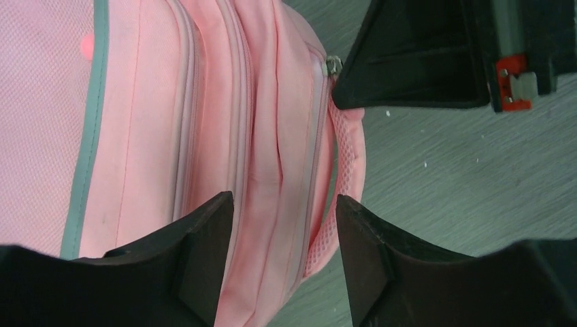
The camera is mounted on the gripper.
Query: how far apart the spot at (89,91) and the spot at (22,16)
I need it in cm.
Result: approx. 6.5cm
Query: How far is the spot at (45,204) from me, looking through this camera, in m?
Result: approx. 0.188m
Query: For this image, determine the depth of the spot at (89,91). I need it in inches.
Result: approx. 6.9in
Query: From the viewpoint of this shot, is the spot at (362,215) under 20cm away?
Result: yes
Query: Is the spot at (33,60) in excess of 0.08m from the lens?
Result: yes
